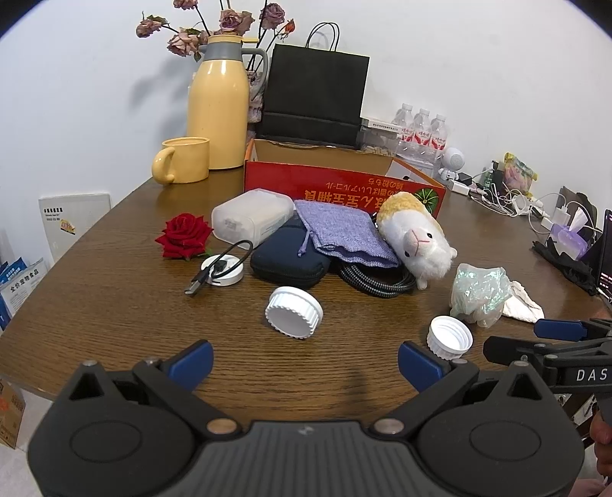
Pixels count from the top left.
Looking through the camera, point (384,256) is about two hundred sixty-six millimetres away.
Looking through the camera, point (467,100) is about seven hundred two millimetres away.
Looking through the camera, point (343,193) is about four hundred three millimetres away.
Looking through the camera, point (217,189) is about four hundred fifty-eight millimetres away.
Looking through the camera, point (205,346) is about one hundred twenty-six millimetres away.
